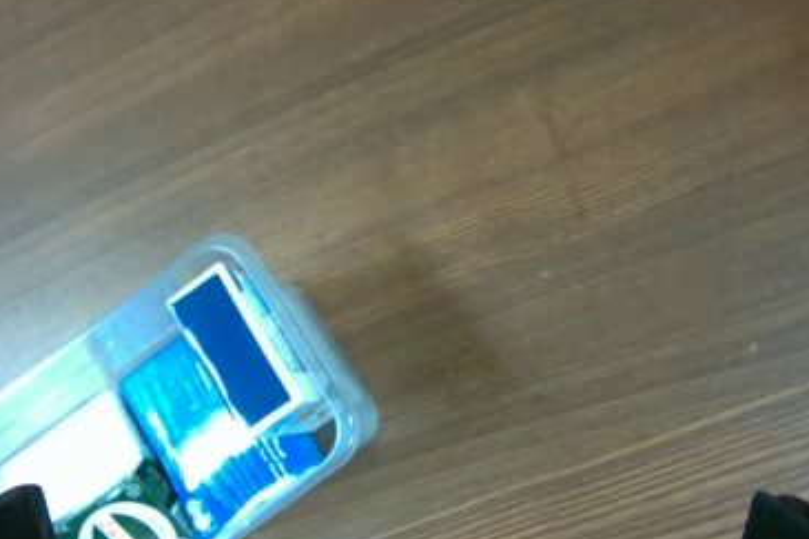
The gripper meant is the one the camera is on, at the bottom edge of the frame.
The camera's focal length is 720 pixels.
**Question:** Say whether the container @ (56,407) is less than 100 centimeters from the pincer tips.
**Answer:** yes

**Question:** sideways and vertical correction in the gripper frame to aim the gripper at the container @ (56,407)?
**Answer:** 24.0 centimeters left / 21.3 centimeters down

